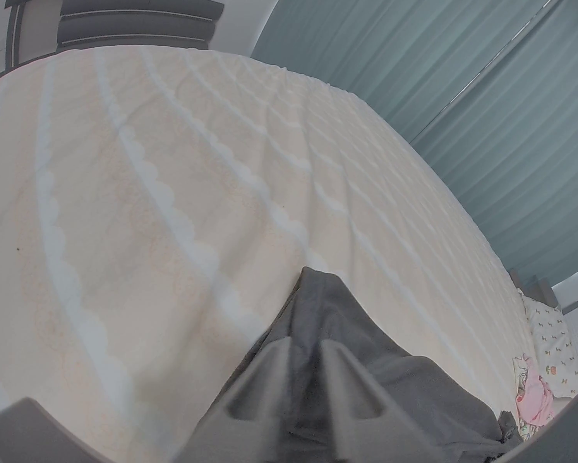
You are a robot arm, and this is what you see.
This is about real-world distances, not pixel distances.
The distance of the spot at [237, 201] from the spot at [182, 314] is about 94mm.
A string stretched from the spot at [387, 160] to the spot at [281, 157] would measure 360mm.
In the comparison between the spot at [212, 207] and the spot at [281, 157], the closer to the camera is the spot at [212, 207].
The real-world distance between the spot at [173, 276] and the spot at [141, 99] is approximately 219mm.
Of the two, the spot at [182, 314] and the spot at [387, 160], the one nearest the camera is the spot at [182, 314].
